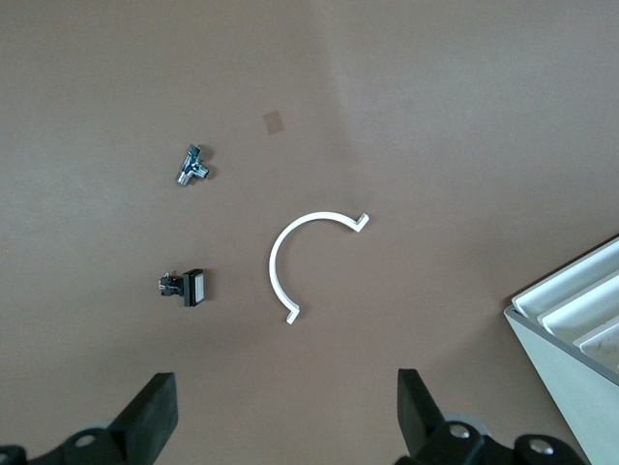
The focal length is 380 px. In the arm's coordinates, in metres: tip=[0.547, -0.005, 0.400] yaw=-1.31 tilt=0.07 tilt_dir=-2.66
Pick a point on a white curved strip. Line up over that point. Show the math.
White curved strip: at (274, 262)
Where the gripper would land: (301, 236)
Gap right in the image: about -0.042 m
Gap up in the image: about -0.035 m
Image right, in the arm's axes = (cos(yaw), sin(yaw)) = (cos(-1.31), sin(-1.31)) = (0.258, -0.966)
Image up, in the arm's axes = (-sin(yaw), cos(yaw)) = (0.966, 0.258)
Move = gap right * image right + gap up * image up = -0.042 * (0.258, -0.966) + (-0.035) * (0.966, 0.258) = (-0.045, 0.032) m
Goal = tip + move = (0.547, -0.005) + (-0.045, 0.032) = (0.502, 0.027) m
Distance to move = sqrt((-0.045)^2 + 0.032^2) = 0.055 m
Already lined up (within 0.02 m)? 0.055 >= 0.02, so no
